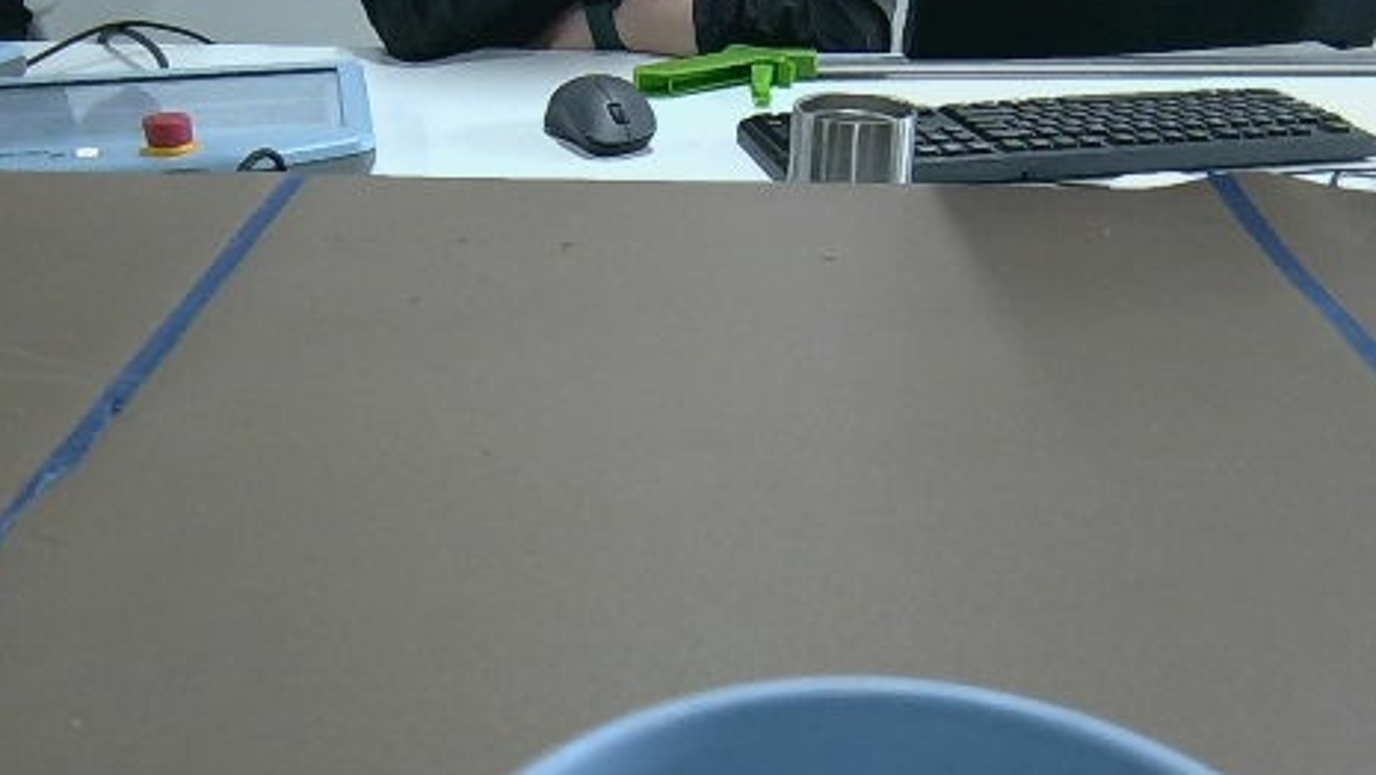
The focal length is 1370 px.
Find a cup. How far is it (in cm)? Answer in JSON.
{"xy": [844, 134], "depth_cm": 62.0}
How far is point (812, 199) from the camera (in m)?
0.580
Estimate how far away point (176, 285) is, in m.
0.491
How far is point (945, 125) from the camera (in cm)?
96.9
